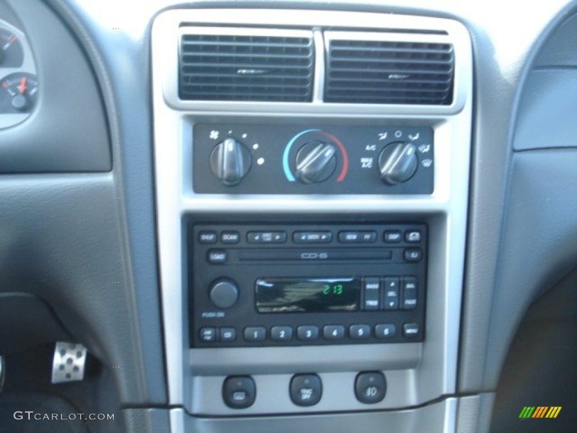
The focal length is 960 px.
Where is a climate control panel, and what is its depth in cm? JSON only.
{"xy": [312, 159], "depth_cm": 74.8}
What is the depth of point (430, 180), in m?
0.78
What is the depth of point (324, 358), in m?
0.80
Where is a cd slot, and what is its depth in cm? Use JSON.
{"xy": [314, 255], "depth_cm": 78.8}
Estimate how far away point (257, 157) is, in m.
0.76
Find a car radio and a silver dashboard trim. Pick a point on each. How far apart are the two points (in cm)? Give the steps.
Car radio: at (306, 283), depth ≈ 79.0 cm
Silver dashboard trim: at (431, 206), depth ≈ 77.3 cm
Difference across the image ≈ 11.9 cm
Depth difference = 79.0 − 77.3 = 1.7 cm
Straight-line distance = √(difference across the image² + depth difference²) = √(11.9² + 1.7²) = 12.0 cm
